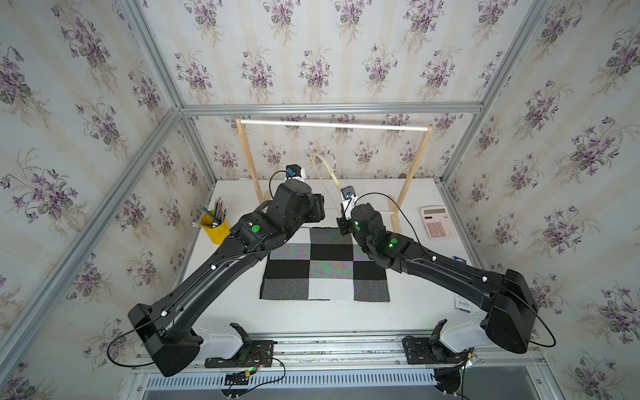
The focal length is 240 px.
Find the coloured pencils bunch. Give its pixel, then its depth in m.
(217, 219), 0.957 m
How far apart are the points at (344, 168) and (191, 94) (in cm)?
72.6
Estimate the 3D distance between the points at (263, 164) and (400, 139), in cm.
65.7
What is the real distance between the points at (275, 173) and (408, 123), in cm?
75.1
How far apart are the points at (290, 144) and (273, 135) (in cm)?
8.6
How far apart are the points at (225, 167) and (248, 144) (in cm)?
43.7
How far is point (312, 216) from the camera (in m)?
0.603
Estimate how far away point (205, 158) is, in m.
1.141
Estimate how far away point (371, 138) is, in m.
1.109
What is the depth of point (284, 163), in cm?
120.5
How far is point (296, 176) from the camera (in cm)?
57.7
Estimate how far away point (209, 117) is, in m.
1.023
